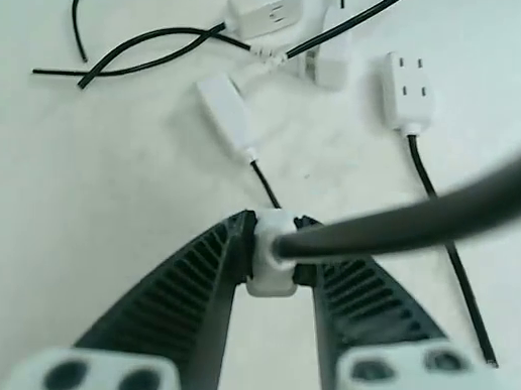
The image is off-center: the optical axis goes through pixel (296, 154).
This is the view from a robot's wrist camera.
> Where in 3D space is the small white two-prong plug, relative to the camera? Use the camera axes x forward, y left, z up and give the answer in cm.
(11.8, 0.7, -2.8)
